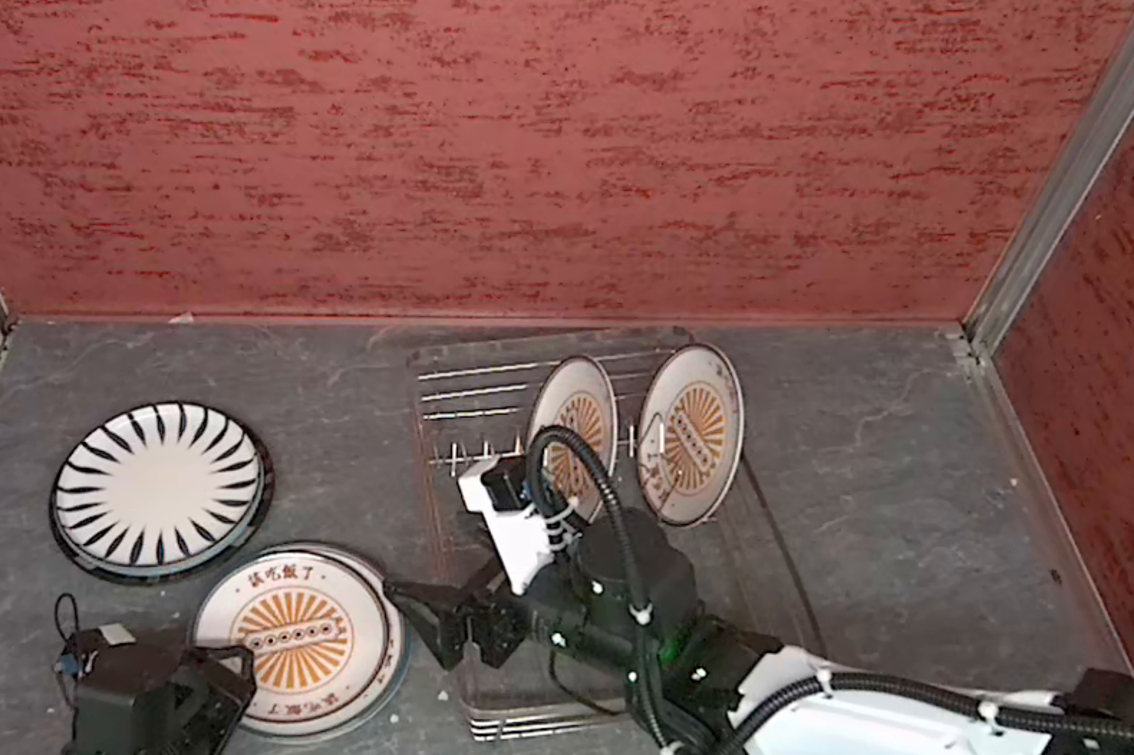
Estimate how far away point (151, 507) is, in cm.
104.0
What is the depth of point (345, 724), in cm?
89.3
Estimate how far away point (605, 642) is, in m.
0.698
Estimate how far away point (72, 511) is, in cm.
103.6
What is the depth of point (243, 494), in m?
1.051
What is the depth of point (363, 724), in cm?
90.2
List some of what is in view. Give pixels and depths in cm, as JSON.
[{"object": "brown rimmed cream plate", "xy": [148, 510], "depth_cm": 104.0}, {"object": "white blue striped plate", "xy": [152, 490], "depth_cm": 106.1}, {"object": "white plate blue rim", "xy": [692, 419], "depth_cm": 103.7}]
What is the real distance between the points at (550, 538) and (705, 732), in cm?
16.2
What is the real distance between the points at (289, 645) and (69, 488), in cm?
29.5
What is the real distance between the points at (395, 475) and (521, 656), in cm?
36.9
